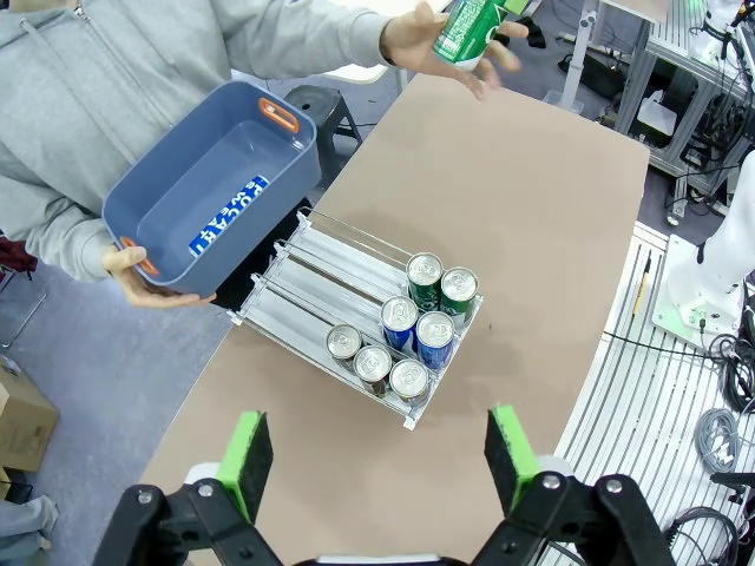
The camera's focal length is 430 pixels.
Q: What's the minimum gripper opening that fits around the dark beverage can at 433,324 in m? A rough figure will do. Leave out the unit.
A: 0.05
